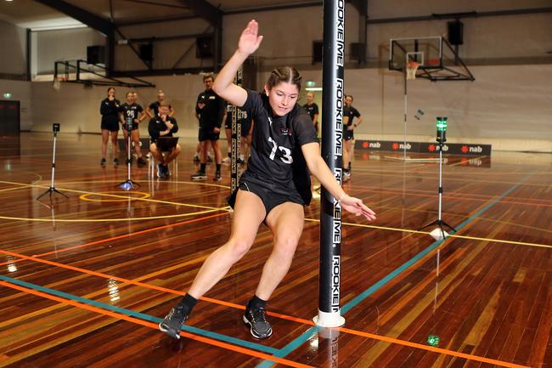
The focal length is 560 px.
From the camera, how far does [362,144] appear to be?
2362 centimetres

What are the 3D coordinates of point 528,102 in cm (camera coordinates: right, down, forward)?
(981, -317, 2194)

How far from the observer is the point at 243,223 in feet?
11.0

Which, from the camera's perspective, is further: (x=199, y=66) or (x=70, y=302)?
(x=199, y=66)

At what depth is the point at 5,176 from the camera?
11.4 m

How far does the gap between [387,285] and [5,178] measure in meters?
9.08

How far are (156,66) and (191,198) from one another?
22.6 m

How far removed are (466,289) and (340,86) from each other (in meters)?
2.09

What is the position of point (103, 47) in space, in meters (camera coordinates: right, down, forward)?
(-9.49, -7.51, 31.03)

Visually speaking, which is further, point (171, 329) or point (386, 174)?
point (386, 174)

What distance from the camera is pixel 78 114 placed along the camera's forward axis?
33.0 metres

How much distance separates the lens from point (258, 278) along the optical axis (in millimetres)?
4711

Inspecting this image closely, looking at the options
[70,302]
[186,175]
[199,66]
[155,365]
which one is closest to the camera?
[155,365]

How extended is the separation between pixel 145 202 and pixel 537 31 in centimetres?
1859

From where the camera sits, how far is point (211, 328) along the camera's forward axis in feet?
11.8

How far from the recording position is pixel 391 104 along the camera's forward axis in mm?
24297

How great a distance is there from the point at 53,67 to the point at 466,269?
1291 inches

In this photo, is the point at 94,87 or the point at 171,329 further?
the point at 94,87

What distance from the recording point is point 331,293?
3615 mm

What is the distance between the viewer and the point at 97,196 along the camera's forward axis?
29.3 feet

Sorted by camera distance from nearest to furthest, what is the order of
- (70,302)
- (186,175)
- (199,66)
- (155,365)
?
1. (155,365)
2. (70,302)
3. (186,175)
4. (199,66)

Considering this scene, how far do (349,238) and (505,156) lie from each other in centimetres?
1549

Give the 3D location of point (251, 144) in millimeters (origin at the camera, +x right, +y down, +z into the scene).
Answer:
(-158, -261, 3699)
